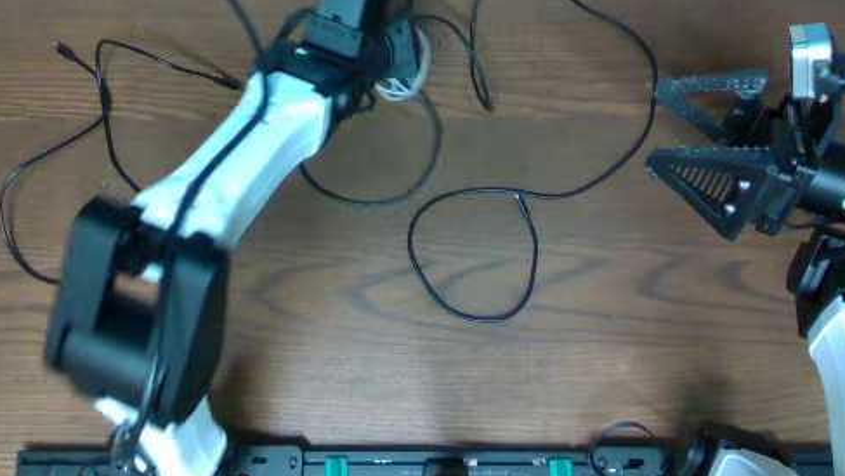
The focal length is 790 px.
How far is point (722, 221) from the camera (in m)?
0.545
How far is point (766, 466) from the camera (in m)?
0.652
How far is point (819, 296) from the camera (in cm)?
56.9
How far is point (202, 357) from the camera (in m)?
0.485
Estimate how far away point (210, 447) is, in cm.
66.9
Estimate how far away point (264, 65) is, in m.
0.606
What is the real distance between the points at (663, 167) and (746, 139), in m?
0.116
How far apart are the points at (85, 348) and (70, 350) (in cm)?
1.0
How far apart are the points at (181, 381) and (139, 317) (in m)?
0.052
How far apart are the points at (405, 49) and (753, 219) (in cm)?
36.4
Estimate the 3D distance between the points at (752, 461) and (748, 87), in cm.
30.8
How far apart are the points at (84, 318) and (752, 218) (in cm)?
43.3
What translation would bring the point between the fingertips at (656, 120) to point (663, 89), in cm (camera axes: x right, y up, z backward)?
1.8, 2.7, -3.5
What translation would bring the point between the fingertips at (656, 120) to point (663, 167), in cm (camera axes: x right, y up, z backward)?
-0.9, -3.5, 4.0
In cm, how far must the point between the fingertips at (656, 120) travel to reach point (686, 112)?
5.6
